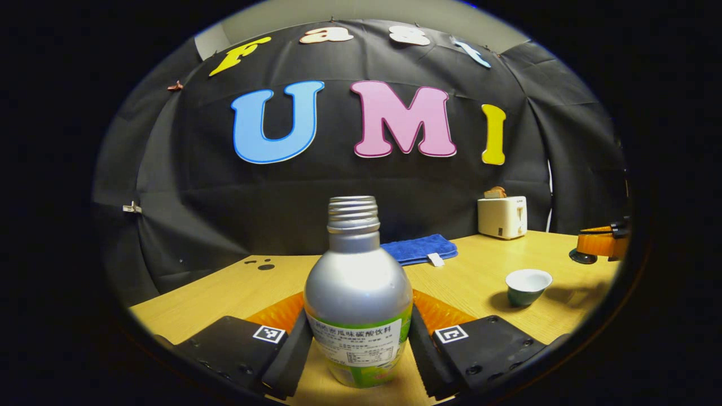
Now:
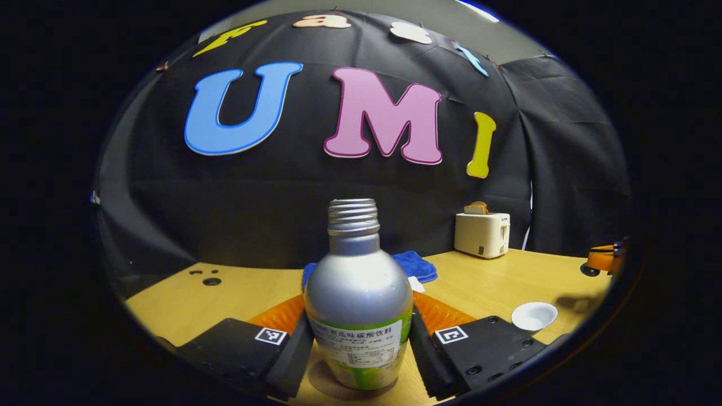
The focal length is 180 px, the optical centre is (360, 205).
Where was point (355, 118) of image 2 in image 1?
[376, 124]
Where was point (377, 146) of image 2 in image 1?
[398, 146]
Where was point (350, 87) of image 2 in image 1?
[368, 99]
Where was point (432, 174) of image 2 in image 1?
[449, 165]
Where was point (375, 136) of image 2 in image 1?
[395, 138]
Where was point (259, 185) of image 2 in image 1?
[306, 185]
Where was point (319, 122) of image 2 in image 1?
[347, 130]
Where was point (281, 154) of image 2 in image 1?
[321, 159]
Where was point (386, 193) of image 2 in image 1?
[411, 184]
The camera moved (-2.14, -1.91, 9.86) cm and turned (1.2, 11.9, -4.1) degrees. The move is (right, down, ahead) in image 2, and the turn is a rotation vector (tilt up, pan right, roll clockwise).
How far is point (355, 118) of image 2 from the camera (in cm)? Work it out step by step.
In image 1: (376, 124)
Lens distortion: too large to triangulate
Depth ≈ 39.6 cm
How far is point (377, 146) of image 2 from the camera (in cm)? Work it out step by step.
In image 1: (398, 146)
Lens distortion: too large to triangulate
Depth ≈ 43.5 cm
